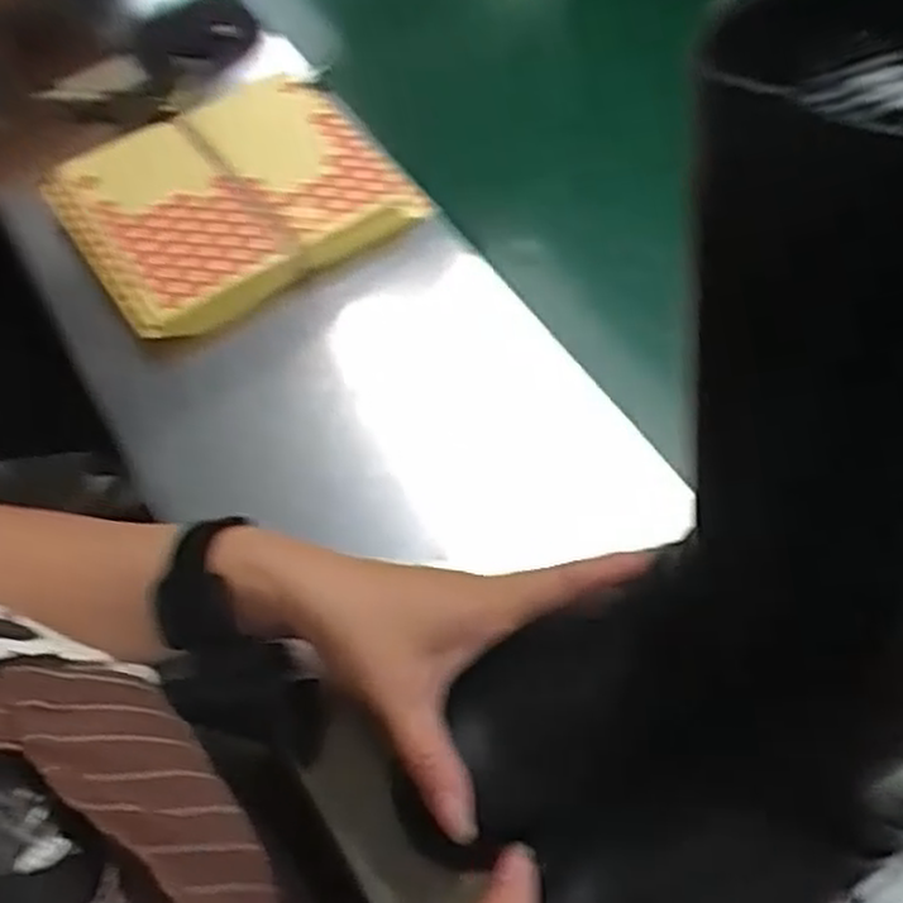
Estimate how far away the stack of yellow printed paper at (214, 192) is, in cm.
61.4
